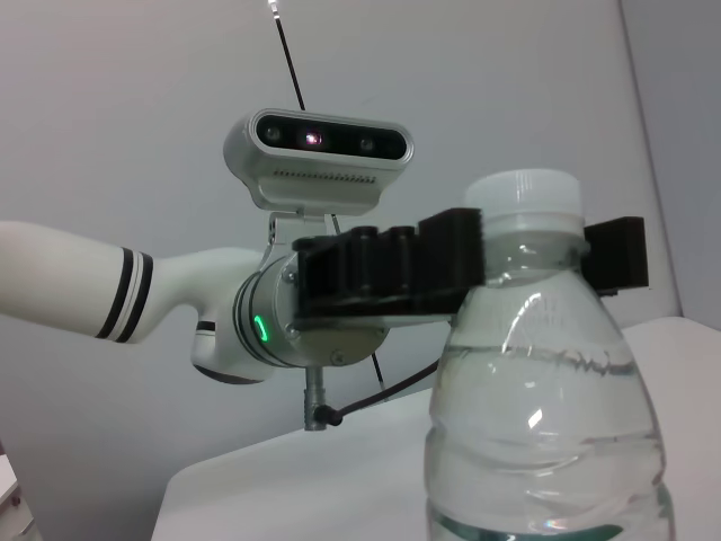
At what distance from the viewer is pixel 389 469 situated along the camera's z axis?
24.52 inches

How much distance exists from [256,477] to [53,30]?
481 mm

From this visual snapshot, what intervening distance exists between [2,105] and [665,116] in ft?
2.171

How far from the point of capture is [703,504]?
46.7cm

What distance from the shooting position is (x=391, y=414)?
28.98 inches

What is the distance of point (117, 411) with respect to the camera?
73.7cm

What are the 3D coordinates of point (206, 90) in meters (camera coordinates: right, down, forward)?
(-0.165, -0.186, 0.701)

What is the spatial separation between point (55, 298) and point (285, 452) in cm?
38.2

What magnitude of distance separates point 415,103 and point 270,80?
0.152m

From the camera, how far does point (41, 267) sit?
38.2cm

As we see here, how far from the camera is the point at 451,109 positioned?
0.730 metres

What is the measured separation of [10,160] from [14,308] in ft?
1.177

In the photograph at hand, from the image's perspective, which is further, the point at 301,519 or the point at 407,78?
the point at 407,78

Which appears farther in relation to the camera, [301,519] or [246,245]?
[246,245]

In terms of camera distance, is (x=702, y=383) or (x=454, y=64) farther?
(x=454, y=64)

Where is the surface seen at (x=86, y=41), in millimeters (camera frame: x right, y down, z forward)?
(-278, -228, 679)

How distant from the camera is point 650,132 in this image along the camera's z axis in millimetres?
738

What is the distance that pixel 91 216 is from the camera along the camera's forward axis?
70.3cm

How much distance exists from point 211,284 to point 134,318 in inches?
1.89

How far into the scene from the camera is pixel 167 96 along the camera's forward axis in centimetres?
69.7

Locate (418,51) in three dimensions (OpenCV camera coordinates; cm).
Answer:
(5.2, -23.1, 71.6)
